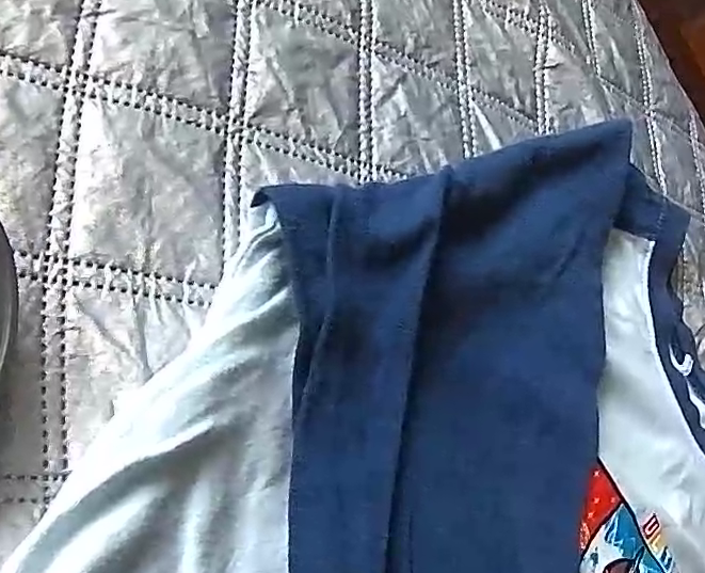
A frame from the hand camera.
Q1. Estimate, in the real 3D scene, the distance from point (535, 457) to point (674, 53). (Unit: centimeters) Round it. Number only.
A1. 72

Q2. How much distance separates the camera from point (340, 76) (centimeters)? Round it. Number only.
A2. 26

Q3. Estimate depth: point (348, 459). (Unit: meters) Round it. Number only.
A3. 0.22

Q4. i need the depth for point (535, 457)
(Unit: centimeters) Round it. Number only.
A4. 27

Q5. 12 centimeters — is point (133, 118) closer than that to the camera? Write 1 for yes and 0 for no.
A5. 0

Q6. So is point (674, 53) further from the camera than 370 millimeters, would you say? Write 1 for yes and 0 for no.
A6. 1

